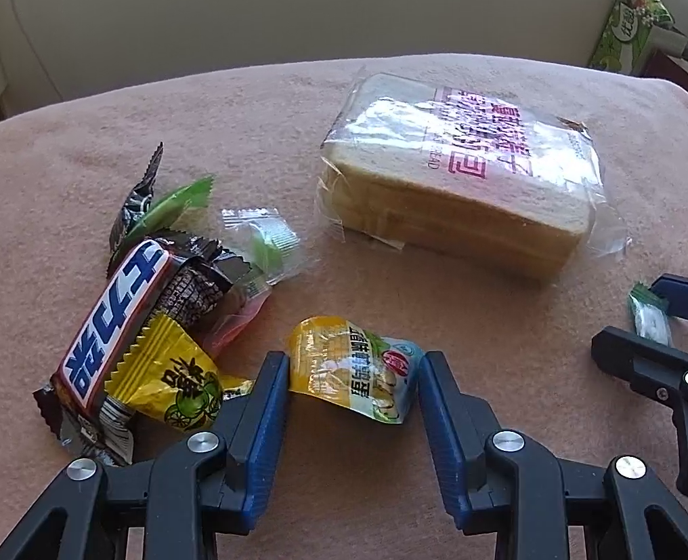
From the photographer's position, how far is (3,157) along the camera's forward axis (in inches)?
6.87

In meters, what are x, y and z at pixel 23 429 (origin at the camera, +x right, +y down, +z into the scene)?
(-0.109, 0.052, 0.104)

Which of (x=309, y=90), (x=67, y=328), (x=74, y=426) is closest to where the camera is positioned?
(x=74, y=426)

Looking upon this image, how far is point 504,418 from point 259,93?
199 millimetres

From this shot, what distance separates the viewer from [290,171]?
0.177m

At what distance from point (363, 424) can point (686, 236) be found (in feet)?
0.688

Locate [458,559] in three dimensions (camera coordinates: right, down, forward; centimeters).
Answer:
(3.2, 8.1, 9.7)

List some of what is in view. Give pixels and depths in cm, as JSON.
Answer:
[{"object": "yellow candy", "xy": [175, 382], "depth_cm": 10.4}, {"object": "green candy", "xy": [649, 314], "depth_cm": 14.2}, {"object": "yellow jelly packet", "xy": [356, 375], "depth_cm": 11.0}, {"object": "chocolate bar", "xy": [119, 320], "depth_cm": 10.8}]

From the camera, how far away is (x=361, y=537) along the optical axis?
0.331 ft

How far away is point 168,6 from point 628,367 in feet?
2.110

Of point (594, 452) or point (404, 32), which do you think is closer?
point (594, 452)

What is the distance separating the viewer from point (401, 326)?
0.141 meters

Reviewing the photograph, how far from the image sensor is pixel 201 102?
20.4 centimetres

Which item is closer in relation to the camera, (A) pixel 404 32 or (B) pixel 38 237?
(B) pixel 38 237

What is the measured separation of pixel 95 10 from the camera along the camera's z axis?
0.421 m

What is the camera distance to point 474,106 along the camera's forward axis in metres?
0.161

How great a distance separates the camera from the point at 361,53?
2.039 feet

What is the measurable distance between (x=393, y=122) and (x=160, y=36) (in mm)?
540
